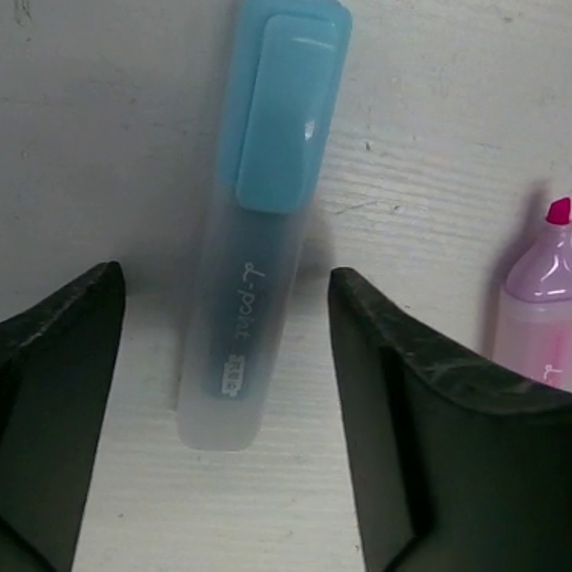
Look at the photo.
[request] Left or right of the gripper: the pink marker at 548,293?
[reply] right
